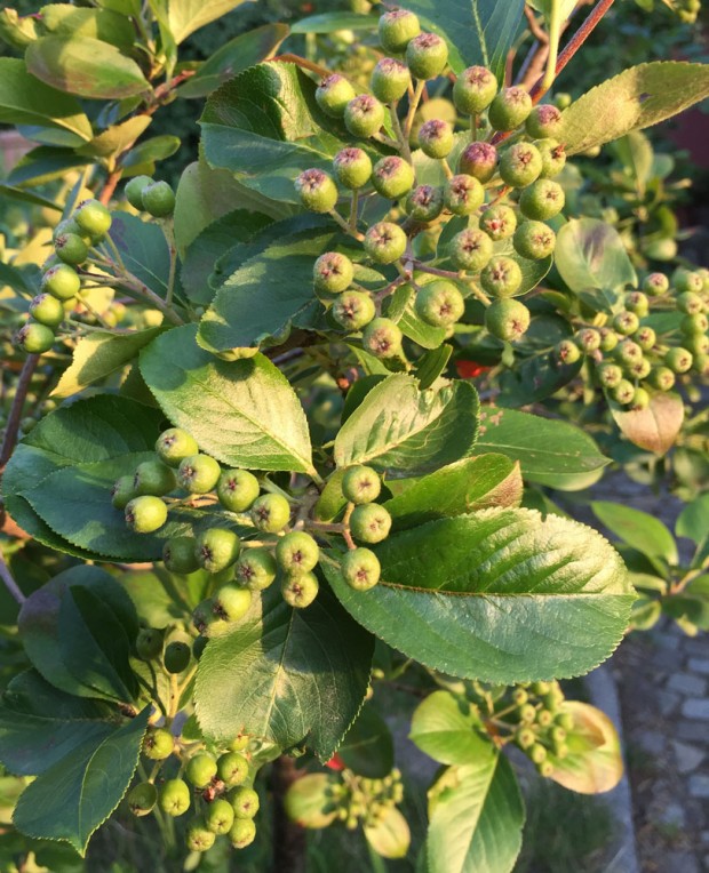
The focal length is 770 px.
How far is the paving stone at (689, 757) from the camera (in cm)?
88.7
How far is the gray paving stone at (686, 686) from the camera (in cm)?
98.8
